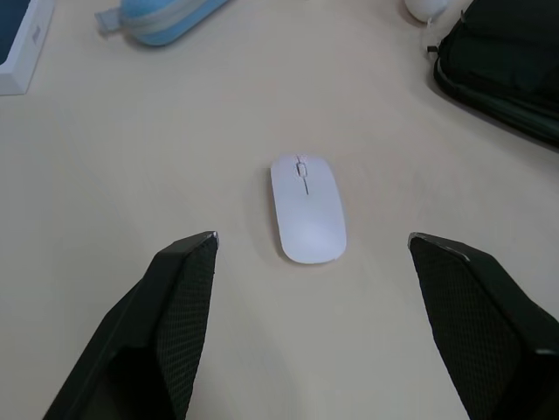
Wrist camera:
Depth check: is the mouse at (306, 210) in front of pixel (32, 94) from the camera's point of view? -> yes
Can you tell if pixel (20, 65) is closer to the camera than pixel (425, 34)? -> yes
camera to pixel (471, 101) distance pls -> 14.6 inches
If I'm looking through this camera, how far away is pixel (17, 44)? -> 15.0 inches
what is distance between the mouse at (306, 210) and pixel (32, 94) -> 12.9 inches
